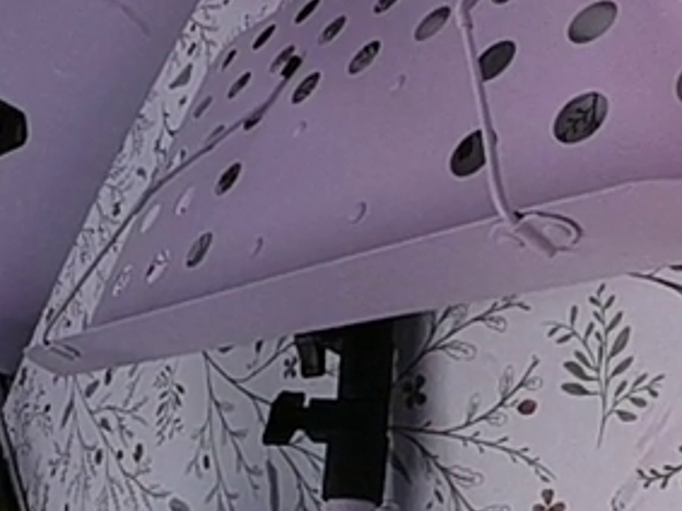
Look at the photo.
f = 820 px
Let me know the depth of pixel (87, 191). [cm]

74.0 centimetres

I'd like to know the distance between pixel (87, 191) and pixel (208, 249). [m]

0.392 metres

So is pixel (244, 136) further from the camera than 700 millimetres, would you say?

No

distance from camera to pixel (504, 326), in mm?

310 millimetres

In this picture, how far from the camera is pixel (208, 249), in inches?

15.4 inches

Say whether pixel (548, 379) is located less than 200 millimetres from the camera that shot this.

No

